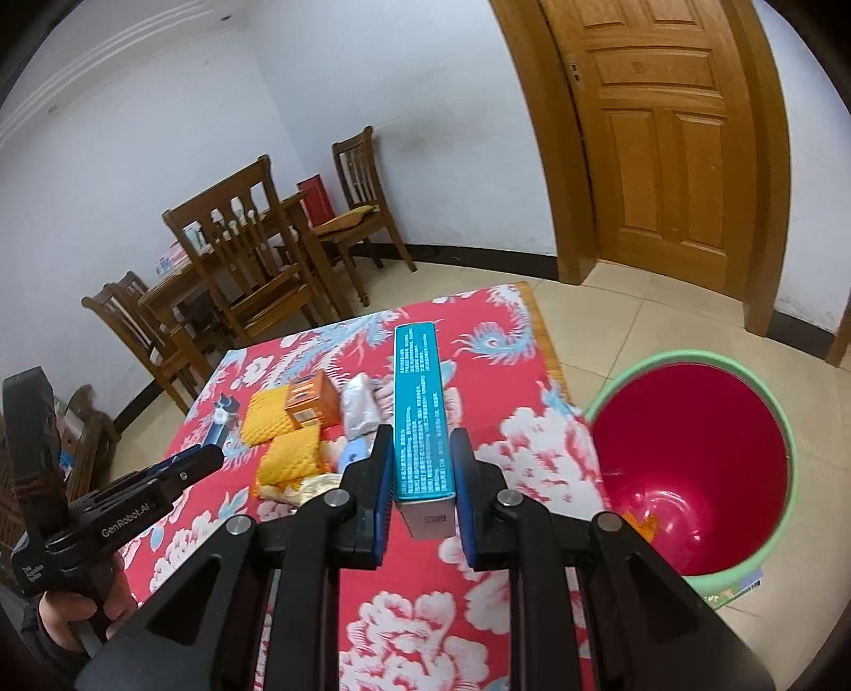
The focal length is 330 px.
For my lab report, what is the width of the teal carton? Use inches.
roughly 0.8 in

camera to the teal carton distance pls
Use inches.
roughly 4.6 in

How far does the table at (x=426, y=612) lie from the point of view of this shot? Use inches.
roughly 6.6 in

